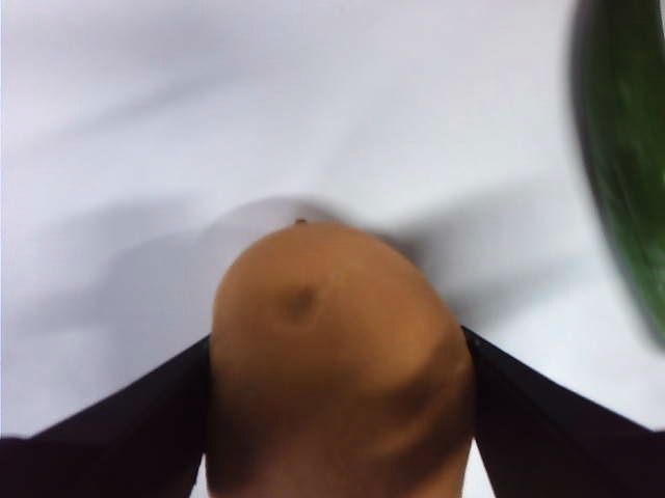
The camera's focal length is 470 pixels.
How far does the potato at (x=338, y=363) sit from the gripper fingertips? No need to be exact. The Euclidean distance from the gripper fingertips to the potato at (x=338, y=363) is 4 cm.
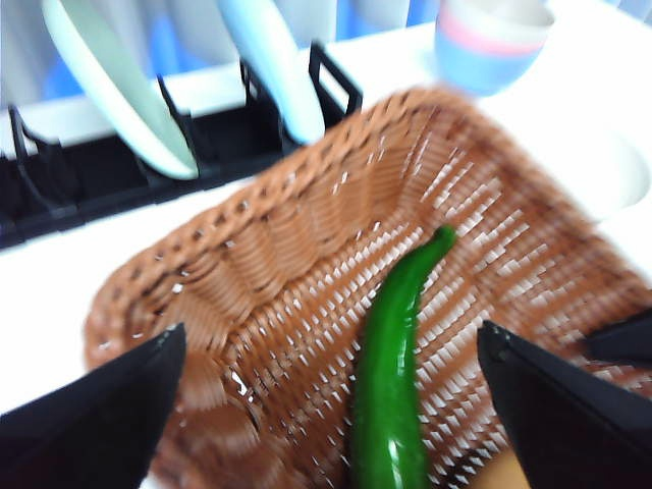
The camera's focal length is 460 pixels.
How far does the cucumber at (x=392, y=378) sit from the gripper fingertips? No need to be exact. The Euclidean distance from the gripper fingertips to the cucumber at (x=392, y=378) is 13 cm.
